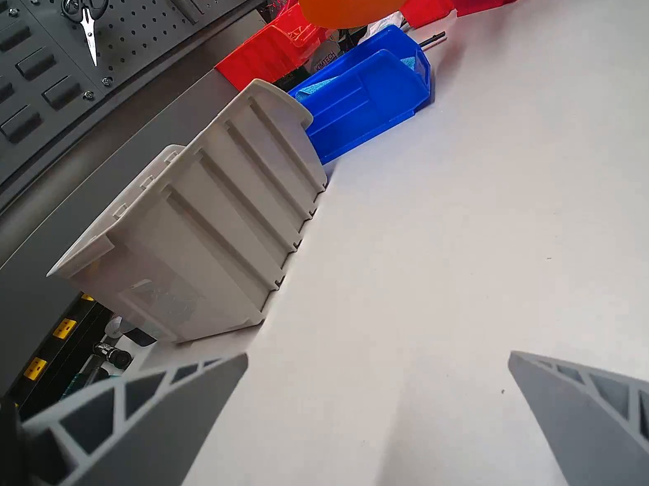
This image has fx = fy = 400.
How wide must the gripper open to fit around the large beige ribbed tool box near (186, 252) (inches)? 9.3
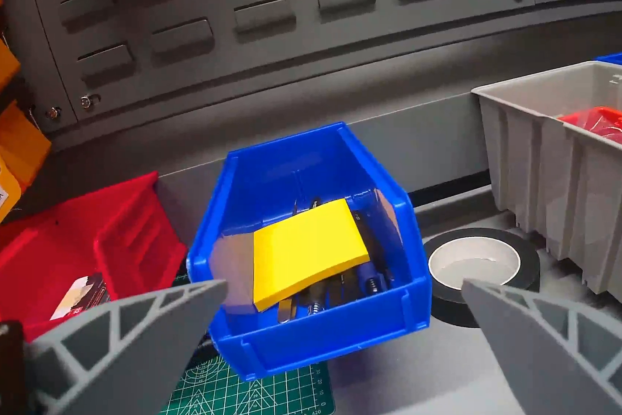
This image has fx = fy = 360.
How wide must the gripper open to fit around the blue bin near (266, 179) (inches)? 4.1
